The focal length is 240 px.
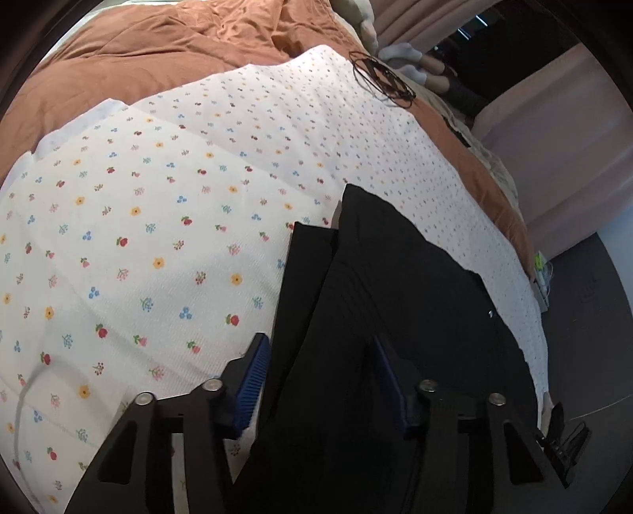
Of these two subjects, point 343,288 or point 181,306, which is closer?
point 181,306

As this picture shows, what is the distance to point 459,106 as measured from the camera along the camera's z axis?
925mm

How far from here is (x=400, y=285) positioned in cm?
20.1

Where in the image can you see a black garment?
[395, 300]

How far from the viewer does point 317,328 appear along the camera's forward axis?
14.3 centimetres

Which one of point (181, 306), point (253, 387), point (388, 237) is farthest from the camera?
point (388, 237)

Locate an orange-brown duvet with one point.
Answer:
[158, 47]

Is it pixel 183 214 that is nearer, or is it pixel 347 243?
pixel 183 214

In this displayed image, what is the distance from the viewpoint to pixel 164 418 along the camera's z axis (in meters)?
0.061

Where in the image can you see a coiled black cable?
[381, 80]

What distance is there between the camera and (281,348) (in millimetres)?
131

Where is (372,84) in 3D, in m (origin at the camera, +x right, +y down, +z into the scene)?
(0.126, -0.438, 0.425)

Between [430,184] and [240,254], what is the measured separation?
0.424 metres

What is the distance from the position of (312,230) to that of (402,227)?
0.358 feet

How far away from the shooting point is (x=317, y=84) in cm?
36.2

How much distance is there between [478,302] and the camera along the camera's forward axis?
0.284m

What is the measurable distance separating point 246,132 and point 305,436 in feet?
0.844

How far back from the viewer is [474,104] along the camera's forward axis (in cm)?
87.8

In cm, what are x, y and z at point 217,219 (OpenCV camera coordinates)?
(-6.5, -3.6, 14.5)

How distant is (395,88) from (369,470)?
715mm
